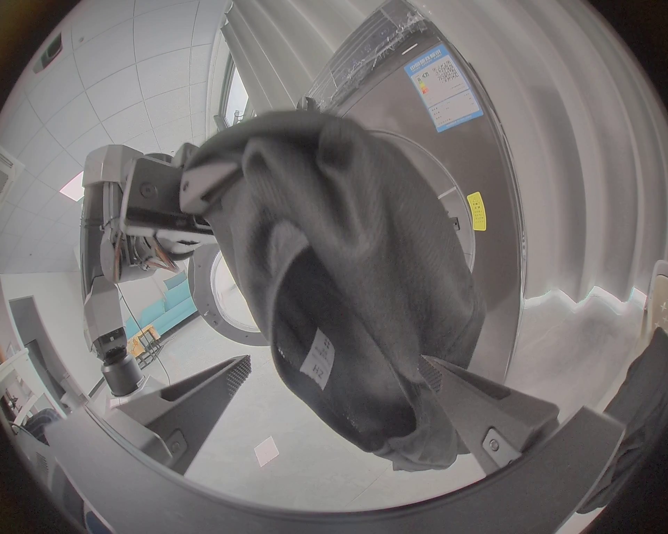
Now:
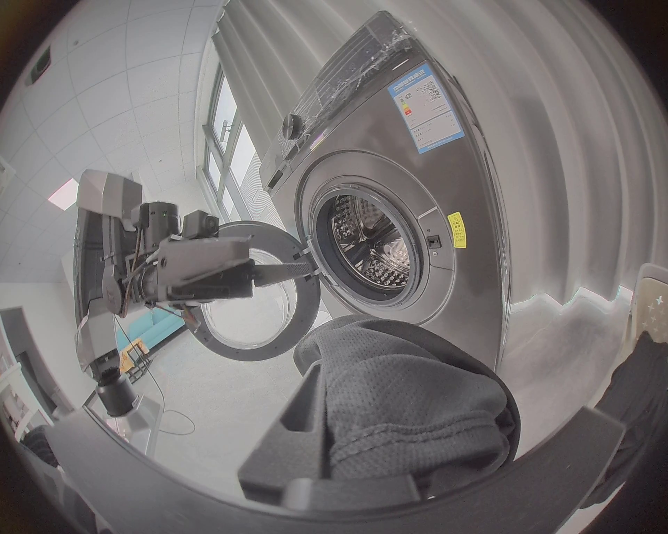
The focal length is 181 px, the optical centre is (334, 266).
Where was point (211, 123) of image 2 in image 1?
[222, 113]
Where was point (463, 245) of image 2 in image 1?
[483, 227]
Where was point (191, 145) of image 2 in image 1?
[203, 135]
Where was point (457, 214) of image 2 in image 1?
[477, 194]
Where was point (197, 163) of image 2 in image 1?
hidden
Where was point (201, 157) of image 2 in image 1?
hidden
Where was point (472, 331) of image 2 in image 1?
[487, 321]
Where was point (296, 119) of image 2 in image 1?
[310, 101]
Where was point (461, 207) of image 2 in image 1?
[481, 187]
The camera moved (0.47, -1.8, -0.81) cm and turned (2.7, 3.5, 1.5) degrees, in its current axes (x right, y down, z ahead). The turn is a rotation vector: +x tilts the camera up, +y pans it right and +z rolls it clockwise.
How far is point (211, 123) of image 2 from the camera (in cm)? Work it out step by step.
Match in image 1: (222, 113)
Lens distortion: too large to triangulate
Depth by eye ≈ 199.4 cm
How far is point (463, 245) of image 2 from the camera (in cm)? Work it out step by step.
Match in image 1: (483, 227)
Lens distortion: too large to triangulate
Depth by eye ≈ 23.1 cm
